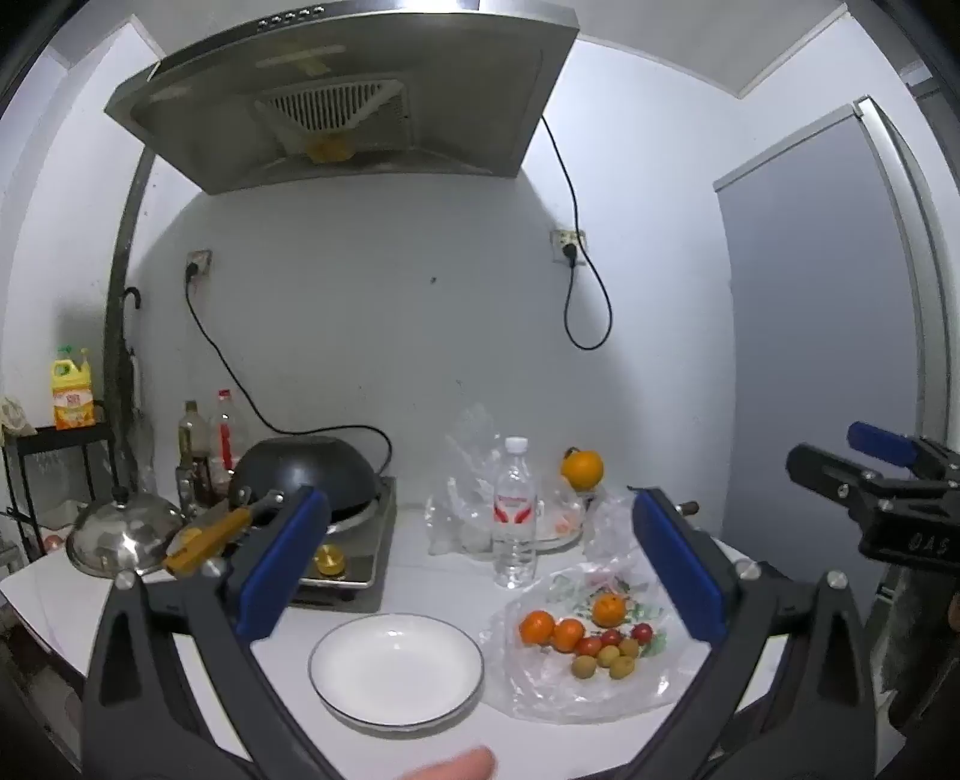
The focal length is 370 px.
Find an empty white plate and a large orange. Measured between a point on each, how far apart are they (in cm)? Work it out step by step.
Empty white plate: at (396, 668), depth ≈ 30.3 cm
Large orange: at (581, 470), depth ≈ 76.0 cm
Difference in the image plane ≈ 33.5 cm
Depth difference = 76.0 − 30.3 = 45.7 cm
Distance = √(difference in the image plane² + depth difference²) = √(33.5² + 45.7²) = 56.7 cm
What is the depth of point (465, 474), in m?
0.583
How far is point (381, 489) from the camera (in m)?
0.693
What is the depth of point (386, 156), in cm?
78.8
